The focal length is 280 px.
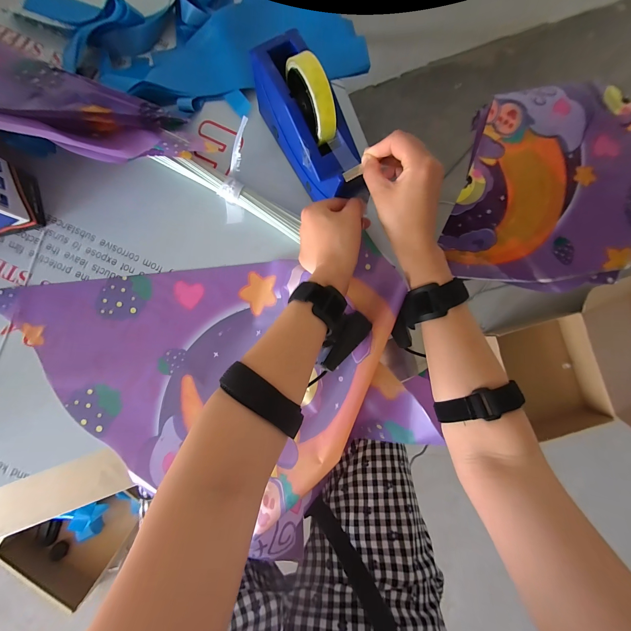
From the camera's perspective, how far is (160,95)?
39.3cm

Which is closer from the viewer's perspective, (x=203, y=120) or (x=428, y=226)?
(x=428, y=226)

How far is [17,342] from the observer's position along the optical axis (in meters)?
0.378

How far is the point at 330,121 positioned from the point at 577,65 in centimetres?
137.0

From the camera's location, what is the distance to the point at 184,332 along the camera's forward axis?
39.0cm

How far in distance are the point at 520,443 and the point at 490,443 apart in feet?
0.072

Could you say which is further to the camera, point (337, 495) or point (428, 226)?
point (337, 495)

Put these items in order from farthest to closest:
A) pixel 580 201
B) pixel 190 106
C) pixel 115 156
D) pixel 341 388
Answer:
pixel 580 201 → pixel 190 106 → pixel 115 156 → pixel 341 388

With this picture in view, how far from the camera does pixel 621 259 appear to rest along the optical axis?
1.448ft

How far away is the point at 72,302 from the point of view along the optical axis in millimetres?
386

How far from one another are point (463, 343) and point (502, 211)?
12.31 inches

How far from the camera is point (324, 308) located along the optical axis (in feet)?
0.833

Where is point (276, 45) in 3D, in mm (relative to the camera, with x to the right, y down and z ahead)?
(-46, -318, 324)

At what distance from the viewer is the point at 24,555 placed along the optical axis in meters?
0.749

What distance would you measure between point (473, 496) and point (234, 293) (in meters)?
0.353

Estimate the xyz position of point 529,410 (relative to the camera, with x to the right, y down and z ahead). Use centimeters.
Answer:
(79.0, 35.2, 101.6)

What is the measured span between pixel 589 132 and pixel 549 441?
3.340ft

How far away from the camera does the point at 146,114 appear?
1.226 ft

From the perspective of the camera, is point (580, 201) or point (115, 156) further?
point (580, 201)

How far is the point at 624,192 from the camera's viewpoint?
46.3 centimetres

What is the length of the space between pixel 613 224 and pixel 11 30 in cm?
97.8

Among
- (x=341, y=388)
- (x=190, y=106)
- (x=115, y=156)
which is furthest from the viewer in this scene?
(x=190, y=106)

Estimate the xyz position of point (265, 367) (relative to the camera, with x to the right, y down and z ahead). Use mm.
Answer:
(-39, 41, 216)
